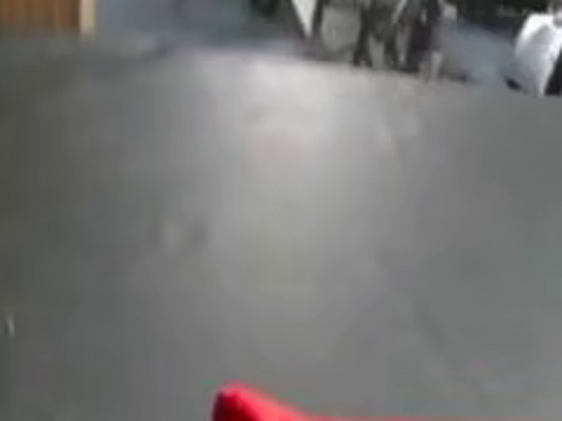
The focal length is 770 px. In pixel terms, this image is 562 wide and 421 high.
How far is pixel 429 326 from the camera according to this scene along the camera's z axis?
0.31 m

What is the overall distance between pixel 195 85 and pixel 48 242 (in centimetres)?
18.8

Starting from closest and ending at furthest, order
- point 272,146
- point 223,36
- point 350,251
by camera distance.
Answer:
1. point 350,251
2. point 272,146
3. point 223,36

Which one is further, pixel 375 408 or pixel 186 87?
pixel 186 87

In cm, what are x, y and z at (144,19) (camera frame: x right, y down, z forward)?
(-51.9, -71.2, 292.9)

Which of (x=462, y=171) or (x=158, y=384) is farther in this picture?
(x=462, y=171)

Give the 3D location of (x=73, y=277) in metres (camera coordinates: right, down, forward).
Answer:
(-0.080, 0.026, 0.292)

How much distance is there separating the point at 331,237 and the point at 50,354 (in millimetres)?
148

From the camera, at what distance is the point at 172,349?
26.9 cm

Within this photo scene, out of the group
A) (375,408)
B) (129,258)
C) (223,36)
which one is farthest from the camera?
(223,36)

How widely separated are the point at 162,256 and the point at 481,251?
6.12 inches

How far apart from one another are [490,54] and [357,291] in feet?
10.50

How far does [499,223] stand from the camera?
1.312ft

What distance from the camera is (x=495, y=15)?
3852 millimetres

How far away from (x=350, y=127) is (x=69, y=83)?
6.49 inches

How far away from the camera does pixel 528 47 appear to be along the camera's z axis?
295.7 cm

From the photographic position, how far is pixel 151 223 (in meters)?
0.34

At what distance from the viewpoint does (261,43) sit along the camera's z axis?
2931mm

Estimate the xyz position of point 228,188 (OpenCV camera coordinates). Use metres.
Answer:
(-0.026, -0.010, 0.374)

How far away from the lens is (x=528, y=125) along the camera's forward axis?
52.3 centimetres

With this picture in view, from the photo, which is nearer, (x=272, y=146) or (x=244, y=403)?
(x=244, y=403)

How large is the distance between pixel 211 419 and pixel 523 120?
1.177 feet

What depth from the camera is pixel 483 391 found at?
0.29 m
